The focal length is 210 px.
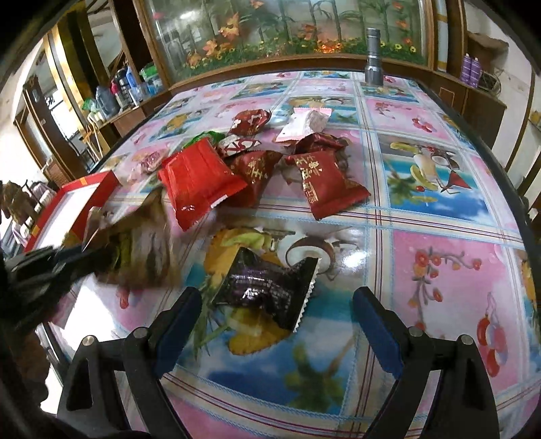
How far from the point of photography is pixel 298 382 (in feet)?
0.303

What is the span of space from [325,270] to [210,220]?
0.106 metres

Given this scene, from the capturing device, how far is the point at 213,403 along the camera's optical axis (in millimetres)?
88

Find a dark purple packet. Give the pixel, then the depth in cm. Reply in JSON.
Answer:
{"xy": [267, 287], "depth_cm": 11.2}

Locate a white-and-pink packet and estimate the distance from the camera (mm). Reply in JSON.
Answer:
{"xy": [304, 123], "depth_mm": 214}

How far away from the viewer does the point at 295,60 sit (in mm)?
901

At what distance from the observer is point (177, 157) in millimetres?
194

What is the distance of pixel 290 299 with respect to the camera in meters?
0.109

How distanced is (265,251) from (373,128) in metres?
0.218

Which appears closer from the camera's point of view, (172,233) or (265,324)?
(265,324)

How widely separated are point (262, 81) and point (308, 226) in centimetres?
49.8

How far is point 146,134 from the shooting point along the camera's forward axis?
0.398m

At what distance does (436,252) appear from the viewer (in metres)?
0.120

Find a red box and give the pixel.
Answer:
(81, 189)

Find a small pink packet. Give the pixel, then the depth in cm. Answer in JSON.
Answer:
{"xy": [149, 164], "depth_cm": 24.2}

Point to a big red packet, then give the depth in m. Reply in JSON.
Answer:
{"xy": [200, 179], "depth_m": 0.166}

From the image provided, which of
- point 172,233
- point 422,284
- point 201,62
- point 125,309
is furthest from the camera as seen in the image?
point 201,62

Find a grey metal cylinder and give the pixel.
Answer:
(373, 56)

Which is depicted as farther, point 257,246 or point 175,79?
point 175,79

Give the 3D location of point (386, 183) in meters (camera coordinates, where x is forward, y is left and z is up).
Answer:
(0.167, -0.101, 0.045)

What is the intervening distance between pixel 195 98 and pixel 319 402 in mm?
677

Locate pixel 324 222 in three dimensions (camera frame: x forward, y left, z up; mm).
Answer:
(154, -37, 7)

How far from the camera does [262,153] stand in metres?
0.182
